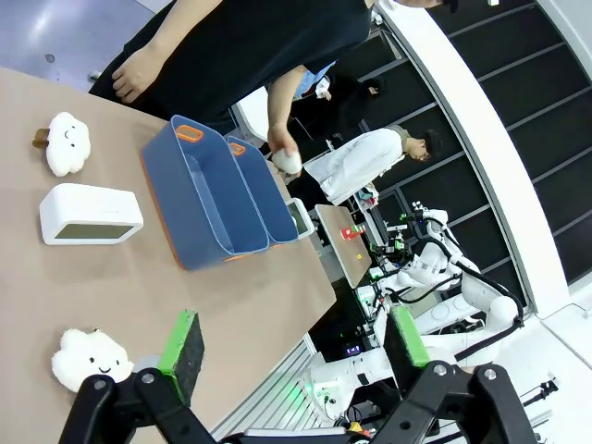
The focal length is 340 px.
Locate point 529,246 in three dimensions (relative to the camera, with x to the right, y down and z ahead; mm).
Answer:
(3111, 259, 3702)

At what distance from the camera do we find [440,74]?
3.989 metres

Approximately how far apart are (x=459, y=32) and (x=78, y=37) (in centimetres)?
459.0

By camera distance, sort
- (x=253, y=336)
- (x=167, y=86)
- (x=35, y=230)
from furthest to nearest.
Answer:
(x=167, y=86) > (x=253, y=336) > (x=35, y=230)

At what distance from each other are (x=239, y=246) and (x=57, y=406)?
1.645 ft

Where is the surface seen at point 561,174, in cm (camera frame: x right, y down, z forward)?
(361.7, -71.5, 349.4)

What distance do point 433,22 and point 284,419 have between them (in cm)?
505.8

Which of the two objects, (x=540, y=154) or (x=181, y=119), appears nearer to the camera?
(x=181, y=119)

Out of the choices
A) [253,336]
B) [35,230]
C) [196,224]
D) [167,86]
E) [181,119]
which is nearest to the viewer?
[35,230]

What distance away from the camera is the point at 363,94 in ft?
9.881

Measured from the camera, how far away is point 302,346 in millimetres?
1106

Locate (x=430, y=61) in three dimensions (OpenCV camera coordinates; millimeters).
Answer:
(1879, -2305, 4022)

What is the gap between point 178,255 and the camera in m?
0.542

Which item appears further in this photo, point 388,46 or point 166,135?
point 388,46

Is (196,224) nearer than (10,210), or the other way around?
(10,210)

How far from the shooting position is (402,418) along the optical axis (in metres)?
0.078

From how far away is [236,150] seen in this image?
0.850 m

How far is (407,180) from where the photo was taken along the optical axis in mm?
4376

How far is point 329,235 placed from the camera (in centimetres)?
205.1

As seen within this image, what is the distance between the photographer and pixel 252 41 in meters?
0.686

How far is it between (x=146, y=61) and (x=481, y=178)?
4.418 meters

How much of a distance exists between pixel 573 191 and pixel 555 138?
30.45 inches

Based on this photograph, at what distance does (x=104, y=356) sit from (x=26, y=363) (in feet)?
0.299
